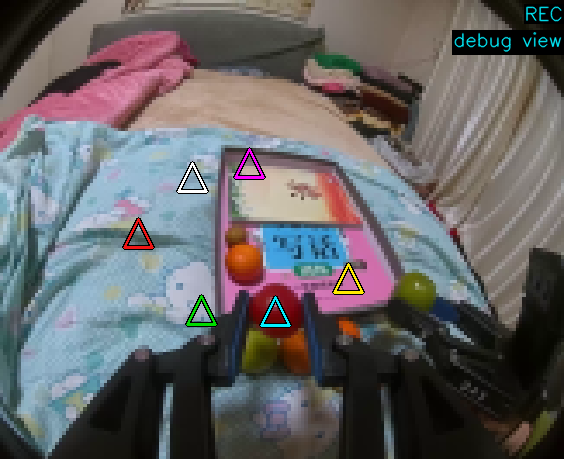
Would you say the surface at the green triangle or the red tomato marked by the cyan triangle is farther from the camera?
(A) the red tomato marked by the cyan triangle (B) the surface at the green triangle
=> B
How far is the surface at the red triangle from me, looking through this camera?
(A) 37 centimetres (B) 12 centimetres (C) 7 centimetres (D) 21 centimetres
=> D
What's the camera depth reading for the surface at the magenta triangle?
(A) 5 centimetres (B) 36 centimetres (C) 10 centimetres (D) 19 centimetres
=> B
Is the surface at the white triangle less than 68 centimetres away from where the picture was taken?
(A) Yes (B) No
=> A
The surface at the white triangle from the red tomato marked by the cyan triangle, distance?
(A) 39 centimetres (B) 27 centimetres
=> B
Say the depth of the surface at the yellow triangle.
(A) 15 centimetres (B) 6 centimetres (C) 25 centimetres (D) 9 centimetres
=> C
